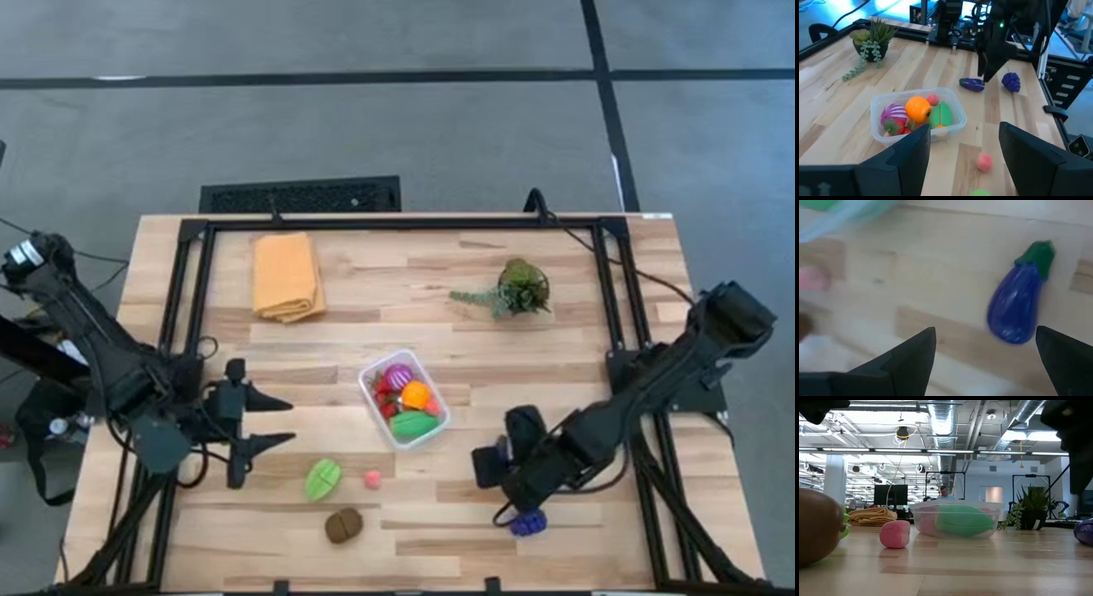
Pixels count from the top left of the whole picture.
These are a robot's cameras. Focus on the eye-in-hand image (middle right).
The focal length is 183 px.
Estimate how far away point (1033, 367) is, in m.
0.152
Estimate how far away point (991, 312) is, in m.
0.127
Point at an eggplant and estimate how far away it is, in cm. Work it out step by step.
Location: (1017, 303)
Edge pixels: (1005, 341), (1030, 245)
Size in pixels = sqrt((1030 - 1005)^2 + (341 - 245)^2) = 99 px
Real size: about 7.0 cm
Distance from the camera = focal length * real size / size in pixels = 183 * 7.0 / 99 = 12.9 cm
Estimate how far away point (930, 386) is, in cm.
19.8
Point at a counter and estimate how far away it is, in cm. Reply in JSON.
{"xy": [929, 250], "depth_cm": 16.5}
